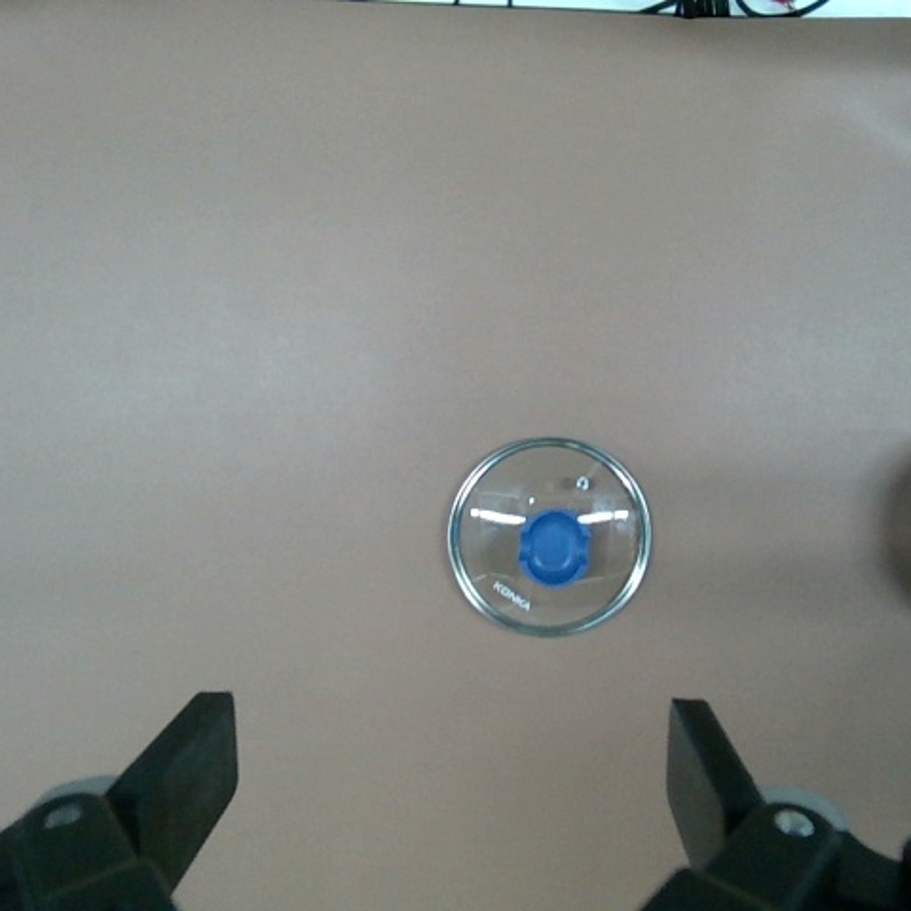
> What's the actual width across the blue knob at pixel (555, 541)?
2.0 in
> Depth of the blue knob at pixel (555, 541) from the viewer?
22.5 in
